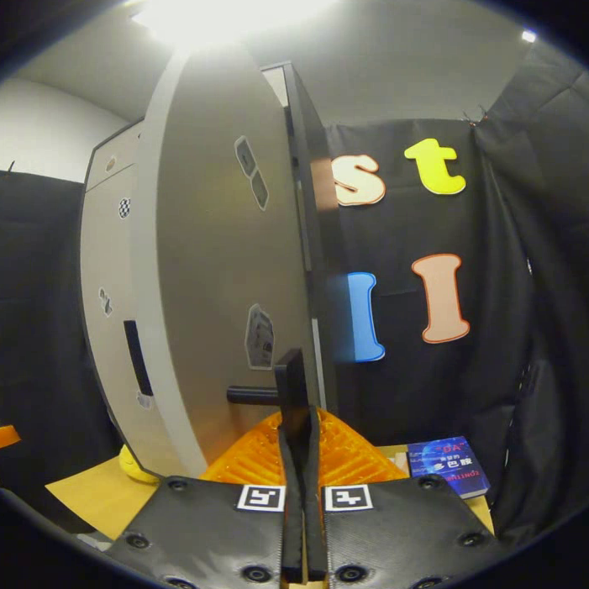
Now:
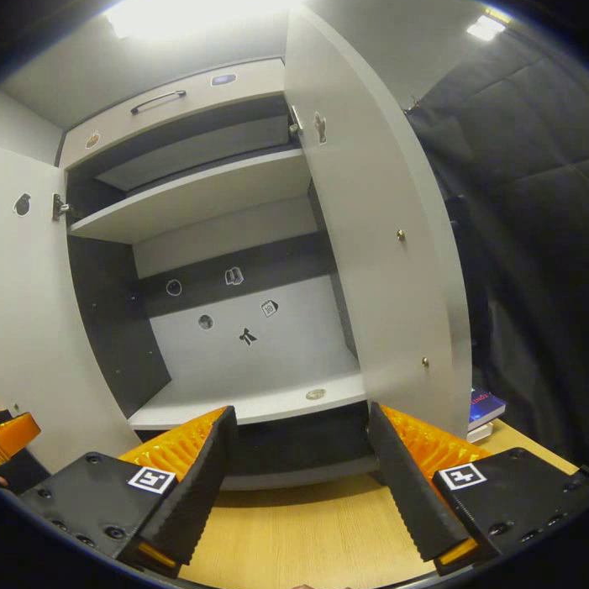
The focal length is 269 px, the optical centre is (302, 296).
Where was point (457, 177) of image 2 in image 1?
[528, 210]
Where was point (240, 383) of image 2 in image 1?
hidden
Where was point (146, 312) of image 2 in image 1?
hidden
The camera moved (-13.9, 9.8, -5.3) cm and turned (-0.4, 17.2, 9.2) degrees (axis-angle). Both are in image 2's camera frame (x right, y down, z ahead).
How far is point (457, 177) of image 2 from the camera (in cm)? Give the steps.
Match in image 1: (528, 210)
Lens distortion: too large to triangulate
Estimated depth ≈ 79.8 cm
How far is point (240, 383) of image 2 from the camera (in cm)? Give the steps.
Match in image 1: hidden, so can't triangulate
Estimated depth ≈ 63.4 cm
